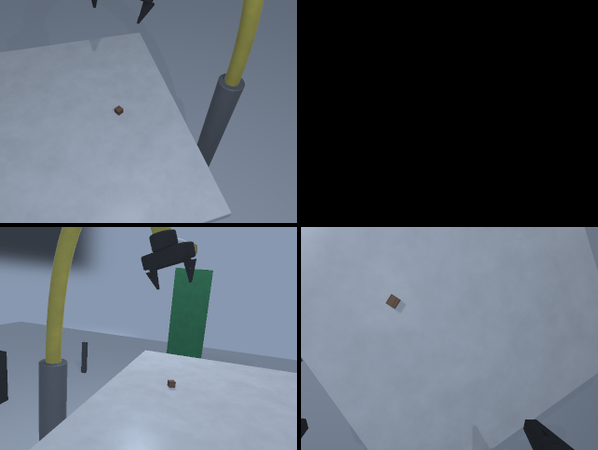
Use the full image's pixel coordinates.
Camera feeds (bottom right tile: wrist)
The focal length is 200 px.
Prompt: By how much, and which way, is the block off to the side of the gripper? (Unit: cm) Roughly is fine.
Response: Left by 7 cm

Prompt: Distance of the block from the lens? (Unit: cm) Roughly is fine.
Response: 35 cm

